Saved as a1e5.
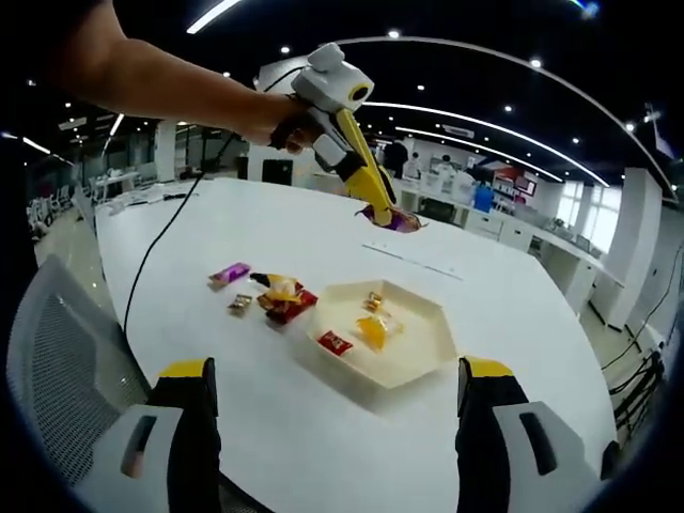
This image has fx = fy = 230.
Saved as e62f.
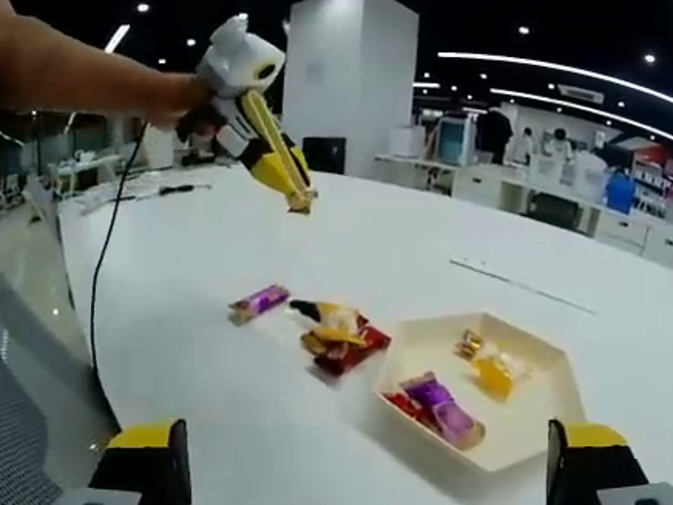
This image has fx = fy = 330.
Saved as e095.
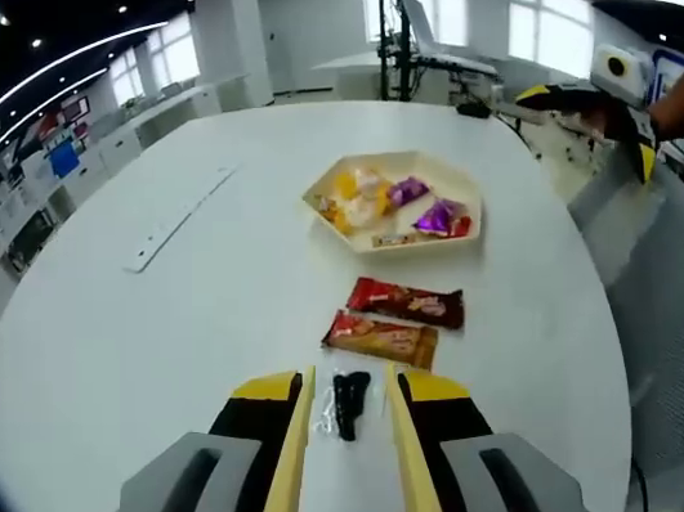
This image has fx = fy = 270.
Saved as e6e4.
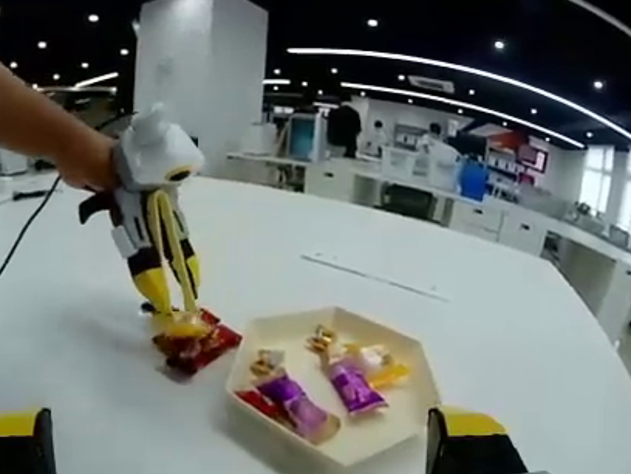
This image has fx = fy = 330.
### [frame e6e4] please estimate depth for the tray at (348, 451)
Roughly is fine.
9 inches or so.

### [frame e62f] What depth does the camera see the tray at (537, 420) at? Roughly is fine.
Close to 9 inches.

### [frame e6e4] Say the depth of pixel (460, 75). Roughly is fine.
I'd estimate 194 inches.

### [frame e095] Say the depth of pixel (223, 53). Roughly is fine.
The depth is 117 inches.

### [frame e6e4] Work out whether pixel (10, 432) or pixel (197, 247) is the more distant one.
Pixel (197, 247), I'd say.

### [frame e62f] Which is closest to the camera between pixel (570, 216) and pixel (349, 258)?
Pixel (349, 258), it seems.

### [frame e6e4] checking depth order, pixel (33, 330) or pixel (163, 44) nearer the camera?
Should be pixel (33, 330).

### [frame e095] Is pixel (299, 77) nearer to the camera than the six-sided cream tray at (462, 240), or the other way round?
The six-sided cream tray at (462, 240) is closest.

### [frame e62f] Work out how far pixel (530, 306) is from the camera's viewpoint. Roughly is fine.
The depth is 17 inches.

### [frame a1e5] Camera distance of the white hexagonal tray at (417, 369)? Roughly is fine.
10 inches or so.

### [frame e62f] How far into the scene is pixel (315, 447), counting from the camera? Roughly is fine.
9 inches from the camera.

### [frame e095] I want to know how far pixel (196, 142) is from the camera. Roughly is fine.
Its depth is about 26 inches.

